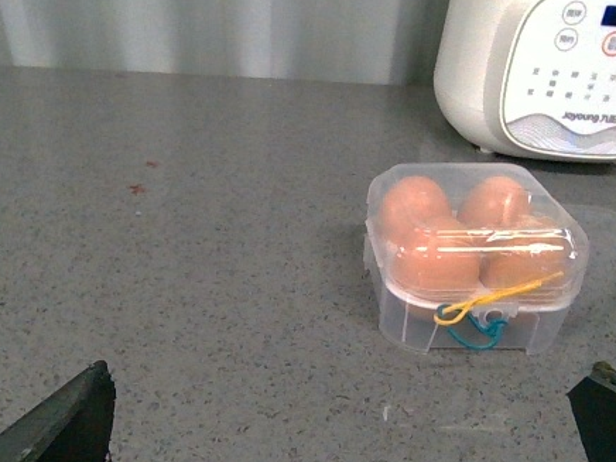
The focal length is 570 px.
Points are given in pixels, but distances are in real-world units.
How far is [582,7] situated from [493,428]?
33.8cm

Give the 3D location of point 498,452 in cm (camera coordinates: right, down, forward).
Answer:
(7.8, 9.1, 22.6)

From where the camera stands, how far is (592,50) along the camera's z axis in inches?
17.42

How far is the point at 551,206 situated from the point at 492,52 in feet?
0.76

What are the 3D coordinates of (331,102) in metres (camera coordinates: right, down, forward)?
(0.027, -0.151, 0.678)

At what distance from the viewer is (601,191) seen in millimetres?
481

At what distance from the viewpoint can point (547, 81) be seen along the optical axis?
455 millimetres

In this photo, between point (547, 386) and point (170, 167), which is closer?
point (547, 386)

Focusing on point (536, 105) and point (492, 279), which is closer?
point (492, 279)

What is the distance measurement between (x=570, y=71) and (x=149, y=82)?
485 mm

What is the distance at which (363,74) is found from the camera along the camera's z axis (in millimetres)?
732

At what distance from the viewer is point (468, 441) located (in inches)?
9.08

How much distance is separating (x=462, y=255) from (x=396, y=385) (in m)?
0.07

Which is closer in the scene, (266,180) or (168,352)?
(168,352)

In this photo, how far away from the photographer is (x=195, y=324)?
288 mm

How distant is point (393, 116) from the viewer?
0.64m

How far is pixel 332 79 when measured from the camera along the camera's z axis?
73.7cm

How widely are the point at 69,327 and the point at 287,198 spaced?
197 mm

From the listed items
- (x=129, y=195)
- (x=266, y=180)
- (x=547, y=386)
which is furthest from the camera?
(x=266, y=180)

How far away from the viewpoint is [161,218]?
39.0 cm

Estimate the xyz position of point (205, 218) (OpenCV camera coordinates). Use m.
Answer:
(-0.072, -0.009, 0.393)

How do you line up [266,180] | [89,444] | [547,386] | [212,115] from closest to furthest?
[89,444] < [547,386] < [266,180] < [212,115]

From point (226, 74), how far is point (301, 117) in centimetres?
17.5
